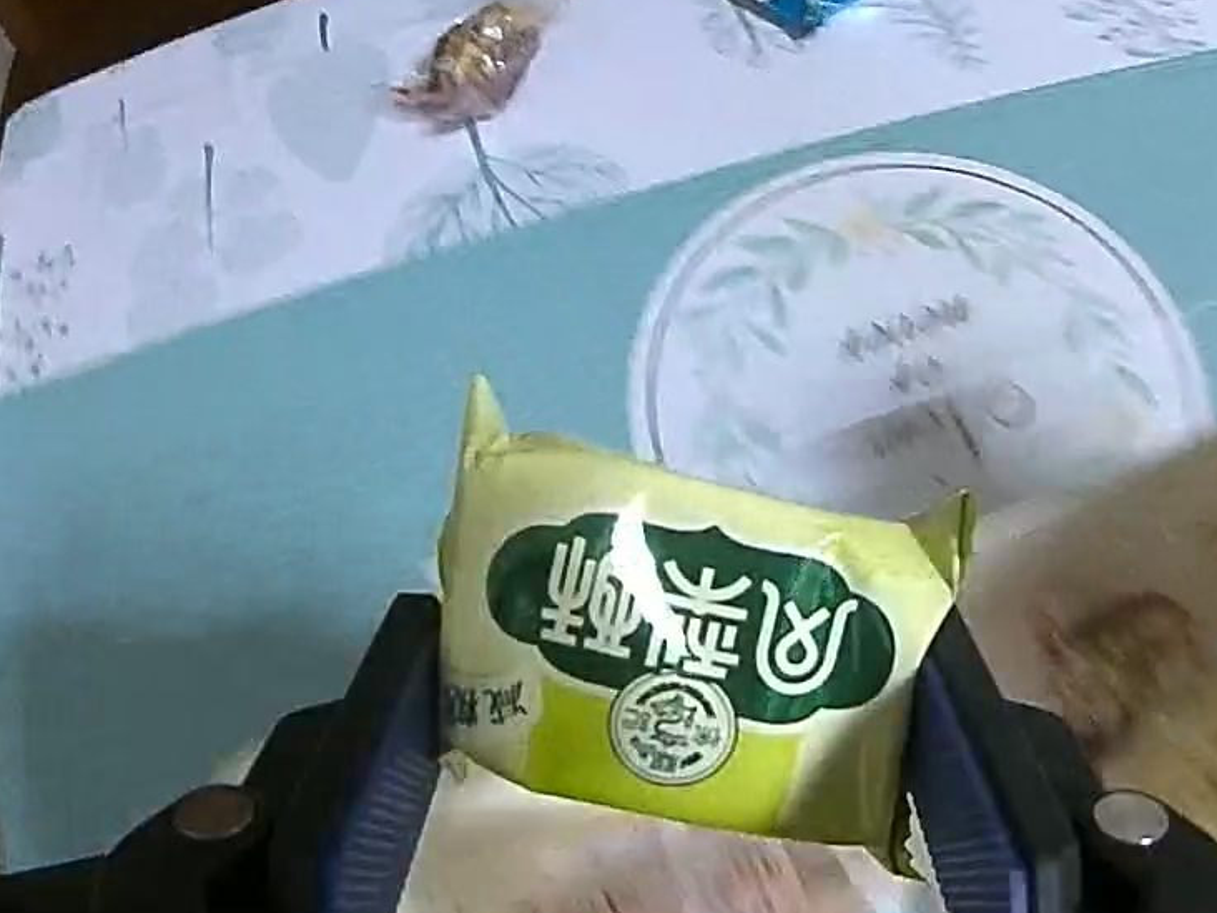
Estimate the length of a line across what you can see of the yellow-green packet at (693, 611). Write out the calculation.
Physical size: about 3.4 cm
Edges: (649, 817), (720, 487)
Apparent size = sqrt((720 - 649)^2 + (817 - 487)^2) = 338 px
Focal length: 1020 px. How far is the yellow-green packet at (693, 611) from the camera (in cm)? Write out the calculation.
Distance from the camera = focal length * physical size / apparent size = 1020 * 3.4 / 338 = 10.3 cm
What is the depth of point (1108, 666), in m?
0.247
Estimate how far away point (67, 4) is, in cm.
139.5
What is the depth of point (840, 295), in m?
0.352
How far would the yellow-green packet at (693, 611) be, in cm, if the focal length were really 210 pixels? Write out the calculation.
Distance from the camera = focal length * physical size / apparent size = 210 * 3.4 / 338 = 2.1 cm
